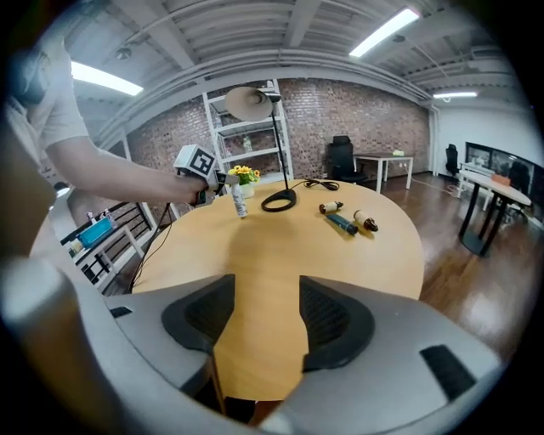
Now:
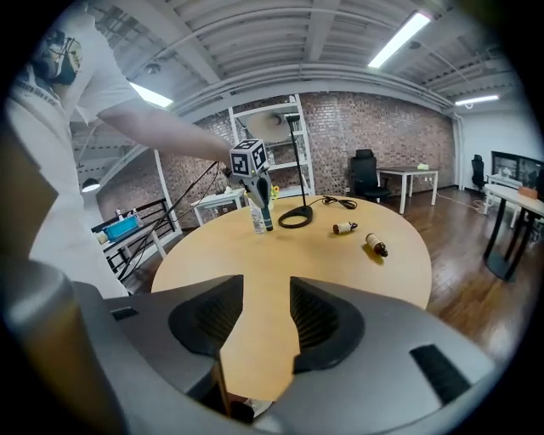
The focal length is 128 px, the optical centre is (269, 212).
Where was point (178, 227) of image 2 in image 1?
[154, 224]
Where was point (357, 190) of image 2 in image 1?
[335, 175]
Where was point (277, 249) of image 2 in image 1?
[263, 233]
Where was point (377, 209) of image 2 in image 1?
[360, 189]
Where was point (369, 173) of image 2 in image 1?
[346, 159]
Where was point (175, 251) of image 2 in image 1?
[153, 248]
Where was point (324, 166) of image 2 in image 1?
[302, 153]
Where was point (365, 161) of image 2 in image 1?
[342, 148]
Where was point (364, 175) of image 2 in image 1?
[341, 161]
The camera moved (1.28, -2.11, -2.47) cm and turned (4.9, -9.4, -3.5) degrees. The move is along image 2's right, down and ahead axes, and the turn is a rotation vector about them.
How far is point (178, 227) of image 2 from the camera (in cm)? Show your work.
Match in image 1: (154, 224)
Lens distortion: too large to triangulate
Depth by eye: about 289.4 cm
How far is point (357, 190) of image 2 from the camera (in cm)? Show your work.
Match in image 1: (335, 175)
Lens distortion: too large to triangulate
Depth by eye: about 193.7 cm
